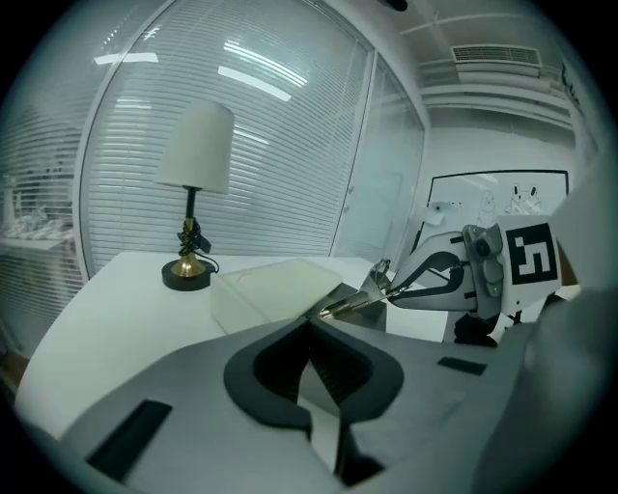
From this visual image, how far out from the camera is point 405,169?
3.470ft

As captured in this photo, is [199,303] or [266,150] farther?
[266,150]

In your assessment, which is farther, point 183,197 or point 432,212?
point 432,212

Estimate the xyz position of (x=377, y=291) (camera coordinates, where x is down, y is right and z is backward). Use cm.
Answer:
(5.2, 7.9, -15.6)

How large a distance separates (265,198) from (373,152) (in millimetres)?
723

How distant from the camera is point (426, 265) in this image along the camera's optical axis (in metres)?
0.14

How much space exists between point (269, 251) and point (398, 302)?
51.1cm

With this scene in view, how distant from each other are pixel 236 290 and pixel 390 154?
1.22 m

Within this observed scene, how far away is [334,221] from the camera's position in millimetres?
746

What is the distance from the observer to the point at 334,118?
0.55 m

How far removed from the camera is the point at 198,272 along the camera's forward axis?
0.28 m

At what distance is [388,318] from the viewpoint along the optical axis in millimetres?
316

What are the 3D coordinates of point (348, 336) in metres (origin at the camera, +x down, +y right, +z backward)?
(0.051, 0.022, -0.074)

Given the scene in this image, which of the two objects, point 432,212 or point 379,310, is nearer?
point 379,310

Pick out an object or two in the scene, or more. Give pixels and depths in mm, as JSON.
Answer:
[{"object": "pale lid", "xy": [275, 290], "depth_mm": 221}]

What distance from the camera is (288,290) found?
0.23 metres

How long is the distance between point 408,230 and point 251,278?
1682 mm

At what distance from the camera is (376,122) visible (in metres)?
0.70
